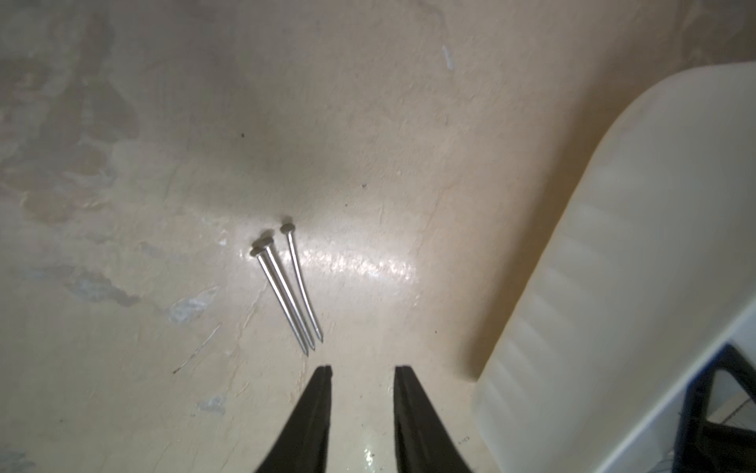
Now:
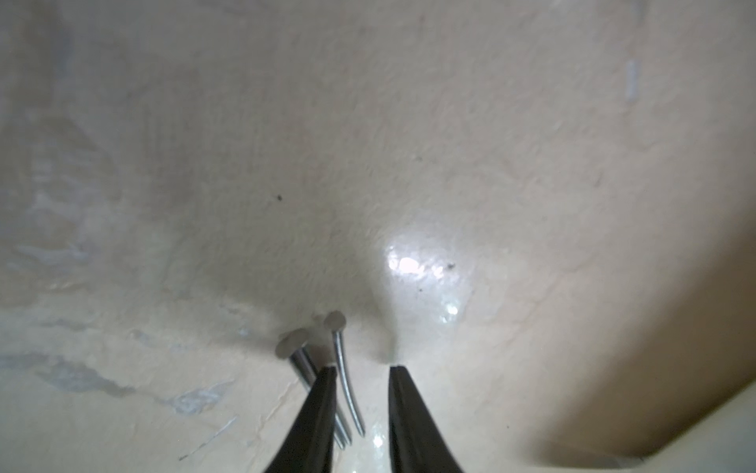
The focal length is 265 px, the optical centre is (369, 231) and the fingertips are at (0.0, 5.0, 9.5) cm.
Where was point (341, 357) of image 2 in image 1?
[296, 263]
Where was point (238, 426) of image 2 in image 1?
[221, 335]
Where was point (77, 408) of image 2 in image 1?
[92, 318]
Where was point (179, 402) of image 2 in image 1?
[174, 311]
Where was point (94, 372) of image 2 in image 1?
[109, 282]
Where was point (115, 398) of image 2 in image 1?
[123, 307]
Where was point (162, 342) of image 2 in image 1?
[162, 252]
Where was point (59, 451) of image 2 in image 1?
[74, 365]
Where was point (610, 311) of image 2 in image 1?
[483, 221]
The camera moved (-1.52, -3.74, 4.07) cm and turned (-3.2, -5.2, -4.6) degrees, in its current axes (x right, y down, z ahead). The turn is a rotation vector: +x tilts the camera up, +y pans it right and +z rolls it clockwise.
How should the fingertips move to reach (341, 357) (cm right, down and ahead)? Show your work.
Same point in image 1: (296, 263)
Lens distortion: small
Without the rotation = (296, 263) rotated by (3.2, 5.2, 4.6) degrees = (320, 243)
Parallax in y = 243 - 357 = -114 px
Pixels from centre = 243 - 231 = 12 px
Depth = (focal length * move down - pixels from centre * move ahead) / parallax = (265 * (-3.74) - 12 * 4.07) / (-114) = (-991.1 - 48.84) / (-114) = -1039.94 / (-114) = 9.1 cm
Right of the camera ~ -1.0 cm
Down from the camera ~ 4.1 cm
Offset = (right, down, depth) - fingertips = (-1.0, 4.1, 9.1) - (0.0, 5.0, 9.5) = (-1.0, -0.9, -0.4) cm
Is that point where the fingertips would close? maybe
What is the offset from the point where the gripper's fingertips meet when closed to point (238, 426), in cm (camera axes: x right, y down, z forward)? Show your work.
Same point in image 1: (221, 335)
Lens distortion: small
Without the rotation = (221, 335) rotated by (3.2, 5.2, 4.6) degrees = (247, 304)
Parallax in y = 304 - 426 = -122 px
Pixels from centre = 304 - 231 = 73 px
Depth = (focal length * move down - pixels from centre * move ahead) / parallax = (265 * (-3.74) - 73 * 4.07) / (-122) = (-991.1 - 297.11) / (-122) = -1288.21 / (-122) = 10.6 cm
Right of the camera ~ -5.3 cm
Down from the camera ~ 7.3 cm
Offset = (right, down, depth) - fingertips = (-5.3, 7.3, 10.6) - (0.0, 5.0, 9.5) = (-5.3, 2.3, 1.1) cm
Is that point where the fingertips would close? no
